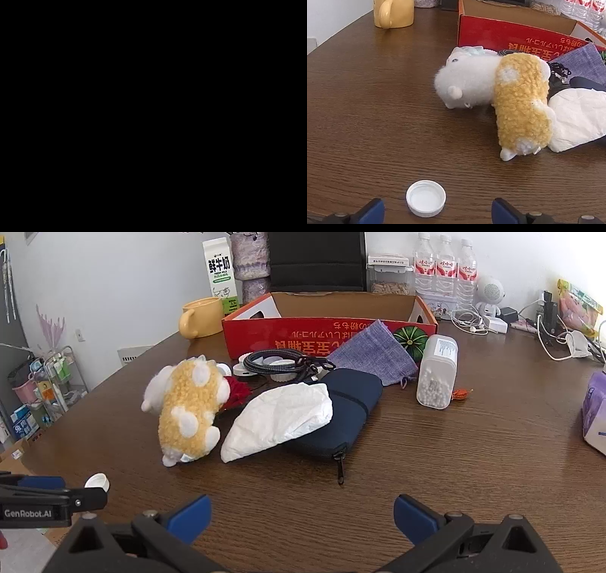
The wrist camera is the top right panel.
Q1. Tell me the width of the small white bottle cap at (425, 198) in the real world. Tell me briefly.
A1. About 1.2 in.

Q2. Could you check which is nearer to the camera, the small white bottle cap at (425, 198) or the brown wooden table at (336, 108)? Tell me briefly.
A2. The small white bottle cap is closest.

